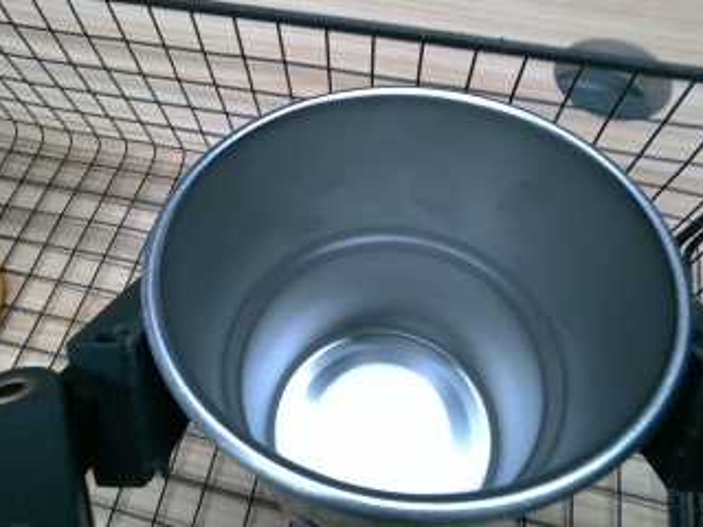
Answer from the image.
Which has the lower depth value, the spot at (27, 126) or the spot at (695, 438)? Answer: the spot at (695, 438)
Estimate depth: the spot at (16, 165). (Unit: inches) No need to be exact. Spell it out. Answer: eight inches
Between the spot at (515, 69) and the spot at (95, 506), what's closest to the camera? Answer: the spot at (95, 506)
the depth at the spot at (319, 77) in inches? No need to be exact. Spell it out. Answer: eight inches
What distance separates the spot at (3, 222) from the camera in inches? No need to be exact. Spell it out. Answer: seven inches
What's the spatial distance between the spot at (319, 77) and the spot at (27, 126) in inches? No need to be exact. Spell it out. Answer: five inches
